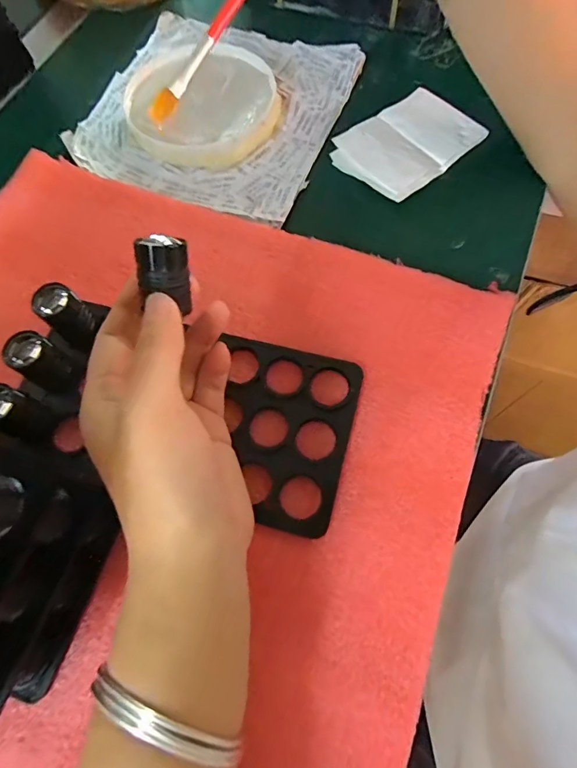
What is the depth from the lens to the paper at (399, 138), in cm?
31.9
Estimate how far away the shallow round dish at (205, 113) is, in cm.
33.4
